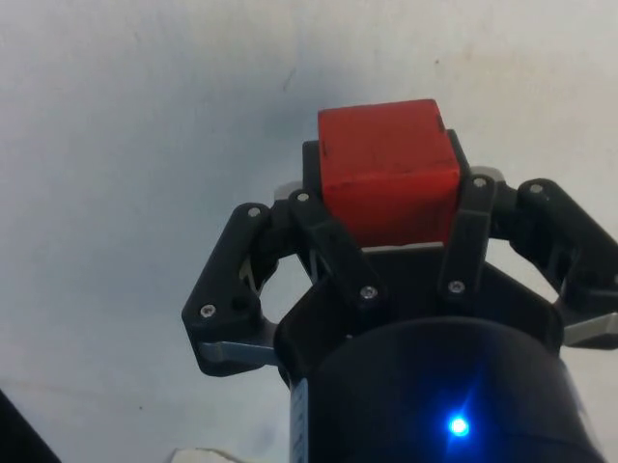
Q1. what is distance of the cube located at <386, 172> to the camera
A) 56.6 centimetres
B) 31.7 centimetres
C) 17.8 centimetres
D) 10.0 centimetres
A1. C

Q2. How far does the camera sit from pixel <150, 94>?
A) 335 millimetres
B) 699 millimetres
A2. A

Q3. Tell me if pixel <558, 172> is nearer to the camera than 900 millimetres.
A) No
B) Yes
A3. B

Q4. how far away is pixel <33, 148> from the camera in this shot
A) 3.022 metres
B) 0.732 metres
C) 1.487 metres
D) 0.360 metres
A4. D

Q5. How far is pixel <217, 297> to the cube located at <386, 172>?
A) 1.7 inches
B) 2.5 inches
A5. B

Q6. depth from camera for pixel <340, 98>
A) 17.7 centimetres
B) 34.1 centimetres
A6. B

